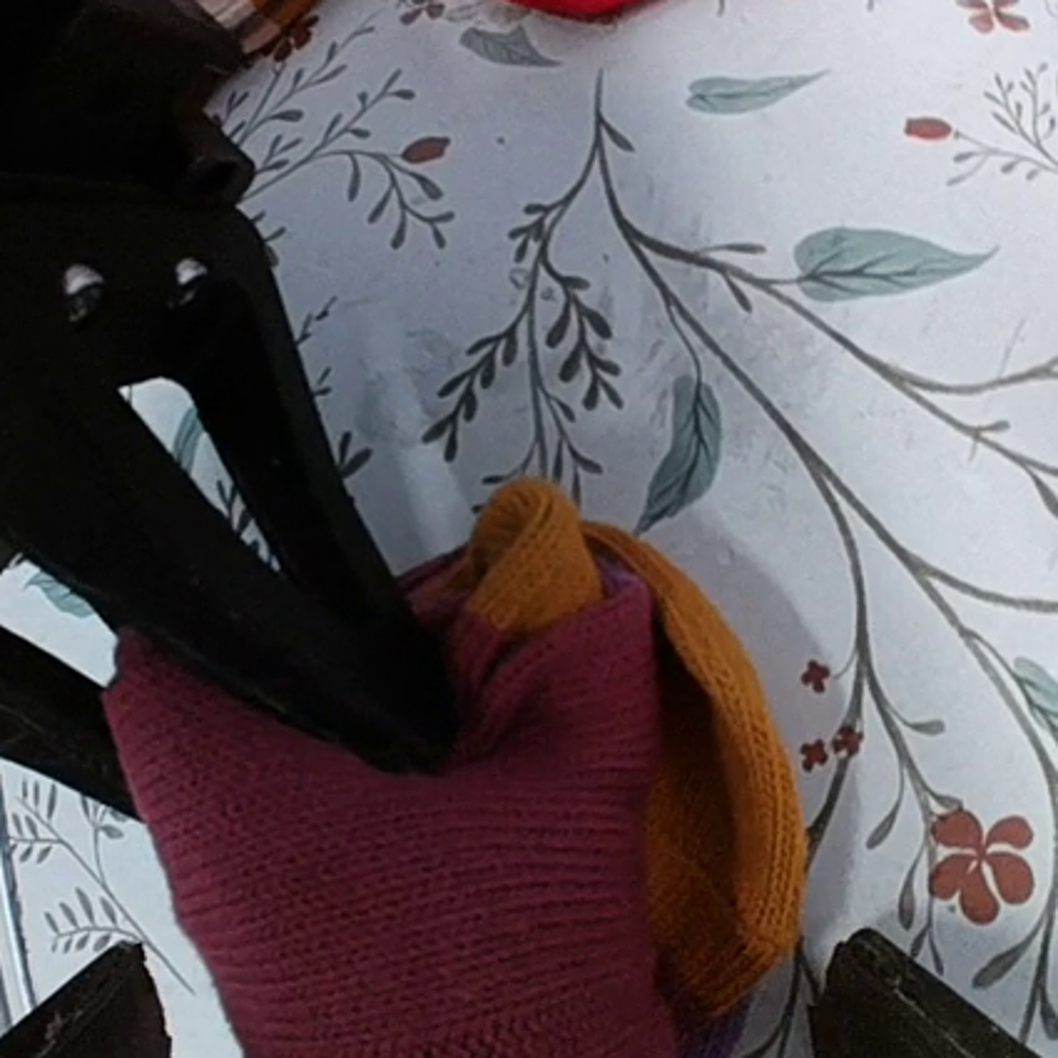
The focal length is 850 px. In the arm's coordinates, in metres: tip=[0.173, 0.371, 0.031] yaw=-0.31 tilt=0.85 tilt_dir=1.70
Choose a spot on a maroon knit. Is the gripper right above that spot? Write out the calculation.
Maroon knit: pixel (431, 949)
Going straight down, the gripper lands at: (493, 994)
Offset right in the image: about 0.006 m, after correcting for the viewing angle (in raw pixels, the point is left of the landing spot)
Offset up in the image: about 0.009 m
Image right, in the arm's axes = (cos(yaw), sin(yaw)) = (cos(-0.31), sin(-0.31)) = (0.952, -0.305)
Image up, in the arm's axes = (-sin(yaw), cos(yaw)) = (0.305, 0.952)
Move = offset right * image right + offset up * image up = 0.006 * (0.952, -0.305) + 0.009 * (0.305, 0.952) = (0.008, 0.007) m
Target = tip + move = (0.173, 0.371) + (0.008, 0.007) = (0.181, 0.378) m
Length of the move = sqrt(0.008^2 + 0.007^2) = 0.011 m
Lined up (within 0.02 m)? 0.011 < 0.02, so yes
